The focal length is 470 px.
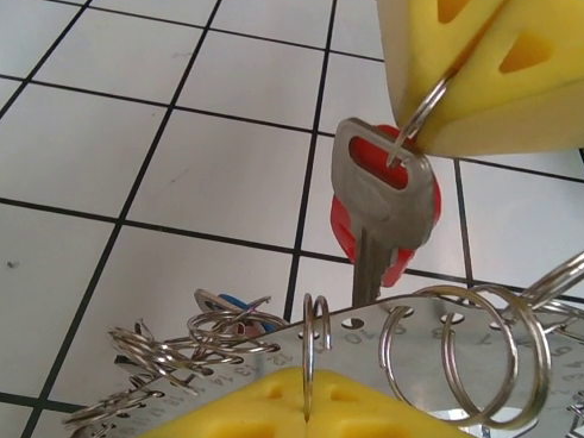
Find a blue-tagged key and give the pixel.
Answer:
(234, 306)

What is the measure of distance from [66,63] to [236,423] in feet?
1.114

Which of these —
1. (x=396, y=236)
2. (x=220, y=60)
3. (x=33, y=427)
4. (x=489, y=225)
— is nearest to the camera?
(x=396, y=236)

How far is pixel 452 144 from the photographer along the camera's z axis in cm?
7.2

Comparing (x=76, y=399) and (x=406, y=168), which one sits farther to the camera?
(x=76, y=399)

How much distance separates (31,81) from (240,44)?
0.507 ft

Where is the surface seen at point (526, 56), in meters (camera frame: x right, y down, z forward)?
(0.031, -0.022, 0.062)

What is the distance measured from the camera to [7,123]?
29.8cm

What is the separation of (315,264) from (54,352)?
0.135m

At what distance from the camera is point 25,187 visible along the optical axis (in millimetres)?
270

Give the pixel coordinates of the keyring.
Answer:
(541, 351)

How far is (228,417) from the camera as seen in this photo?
0.073 meters

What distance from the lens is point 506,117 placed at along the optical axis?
0.066m

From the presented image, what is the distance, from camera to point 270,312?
241 millimetres

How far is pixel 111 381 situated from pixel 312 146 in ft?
0.611

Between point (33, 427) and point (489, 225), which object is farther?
point (489, 225)

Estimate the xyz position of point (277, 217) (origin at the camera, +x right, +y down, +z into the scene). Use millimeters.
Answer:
(-8, -1, 278)

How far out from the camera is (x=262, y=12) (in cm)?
40.9

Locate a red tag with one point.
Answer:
[344,231]

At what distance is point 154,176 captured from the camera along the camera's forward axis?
28.6 cm
